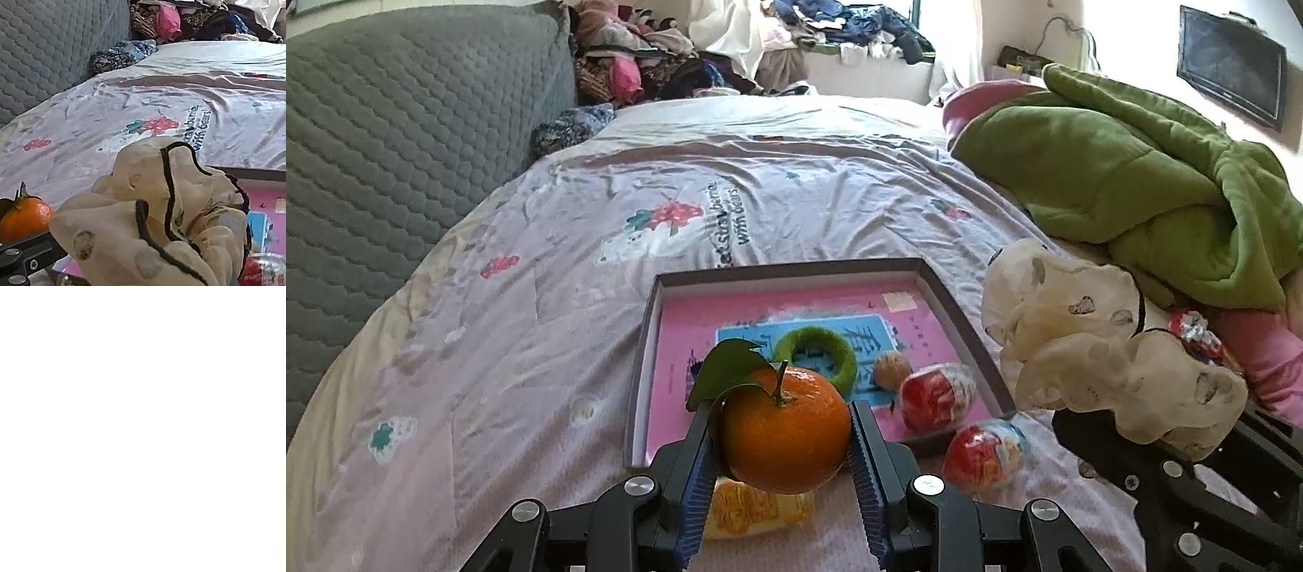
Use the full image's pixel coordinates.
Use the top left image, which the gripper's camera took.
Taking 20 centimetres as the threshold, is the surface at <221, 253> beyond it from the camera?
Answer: No.
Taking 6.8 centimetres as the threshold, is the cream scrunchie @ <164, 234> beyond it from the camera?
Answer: Yes.
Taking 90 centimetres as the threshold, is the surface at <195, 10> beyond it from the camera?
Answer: Yes.
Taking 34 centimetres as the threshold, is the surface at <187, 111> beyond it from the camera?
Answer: Yes.
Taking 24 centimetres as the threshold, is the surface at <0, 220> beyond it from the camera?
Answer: No.
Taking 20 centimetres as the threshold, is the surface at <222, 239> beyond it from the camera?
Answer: No.
